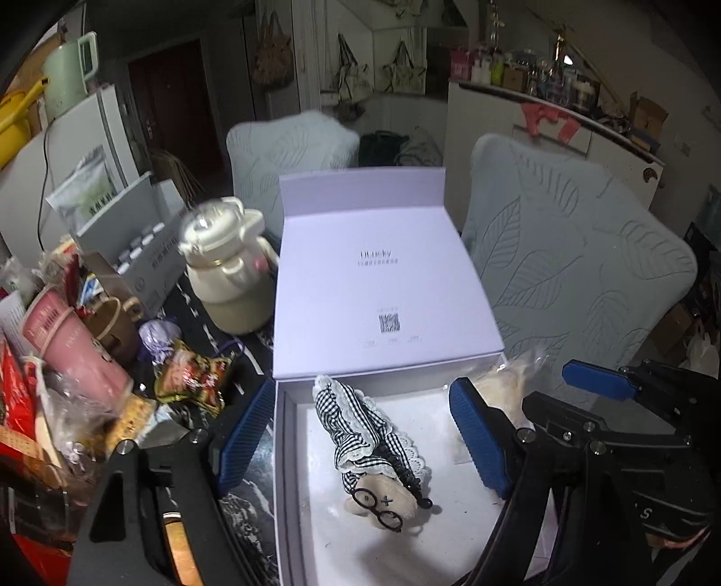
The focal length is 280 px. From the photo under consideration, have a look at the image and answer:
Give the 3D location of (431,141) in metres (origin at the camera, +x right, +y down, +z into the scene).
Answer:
(0.498, -1.142, 1.643)

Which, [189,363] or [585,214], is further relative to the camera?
[585,214]

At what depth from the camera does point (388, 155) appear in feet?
5.548

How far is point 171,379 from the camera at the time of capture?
252 millimetres

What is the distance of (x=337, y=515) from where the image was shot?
199 mm

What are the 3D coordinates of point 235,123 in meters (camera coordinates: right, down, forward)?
(-1.432, -2.088, 2.439)

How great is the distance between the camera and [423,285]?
0.289 metres

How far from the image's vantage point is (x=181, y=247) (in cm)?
23.6

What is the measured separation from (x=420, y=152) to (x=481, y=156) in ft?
4.986

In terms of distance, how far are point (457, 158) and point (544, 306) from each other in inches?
51.04

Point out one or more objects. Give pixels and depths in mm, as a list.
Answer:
- white box (288, 473): 211 mm
- lid (383, 288): 286 mm

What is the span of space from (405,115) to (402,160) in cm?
42.5

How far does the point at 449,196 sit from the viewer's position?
60.46 inches

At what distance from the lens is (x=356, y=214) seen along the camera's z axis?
35.4cm

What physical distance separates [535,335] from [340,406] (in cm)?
37.9

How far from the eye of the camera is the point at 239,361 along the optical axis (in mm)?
318

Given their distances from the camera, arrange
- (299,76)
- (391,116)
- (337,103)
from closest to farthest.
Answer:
1. (299,76)
2. (337,103)
3. (391,116)

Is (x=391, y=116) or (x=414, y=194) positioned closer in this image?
(x=414, y=194)
